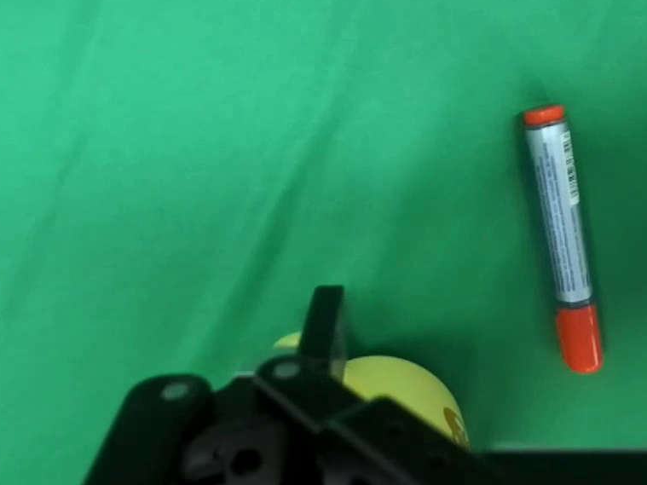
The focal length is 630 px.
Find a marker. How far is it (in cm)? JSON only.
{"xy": [545, 119], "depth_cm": 26.5}
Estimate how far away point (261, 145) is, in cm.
28.2
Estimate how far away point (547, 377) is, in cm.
31.5
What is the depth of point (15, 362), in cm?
30.9
